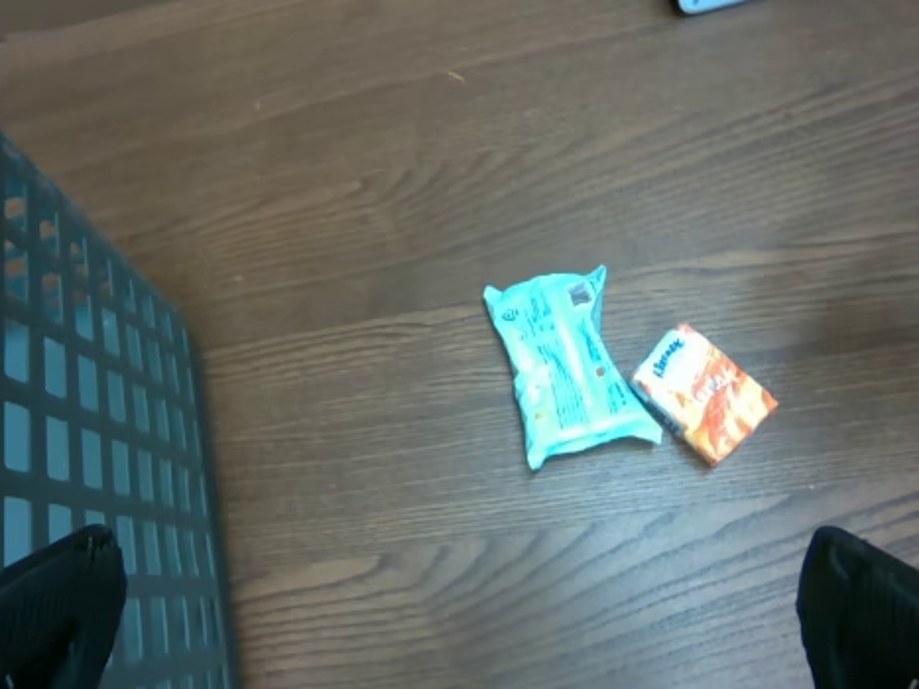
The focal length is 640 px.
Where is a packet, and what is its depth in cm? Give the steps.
Pixel: (581, 410)
Opposite edges: (549, 276), (594, 444)
Size in the image = √((594 - 549)² + (444 - 276)²) = 174 px
Actual size ≈ 11.6 cm
Depth = focal length × actual size / size in the image = 640 × 11.6 / 174 = 42.7 cm
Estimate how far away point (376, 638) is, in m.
0.391
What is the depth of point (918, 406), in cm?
38.7
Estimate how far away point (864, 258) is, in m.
0.423
